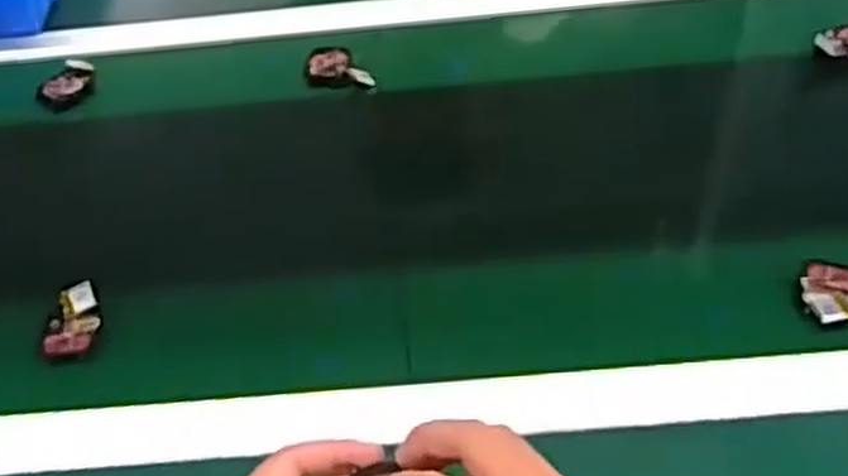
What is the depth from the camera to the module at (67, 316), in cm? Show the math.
Edge pixels: (90, 280), (60, 361)
Actual size parallel to the image plane ≈ 5.8 cm
Size in pixels = √((90 − 60)² + (361 − 280)²) = 86 px
Focal length ≈ 980 px
Depth = focal length × actual size ÷ size in pixels = 980 × 5.8 ÷ 86 = 66.1 cm
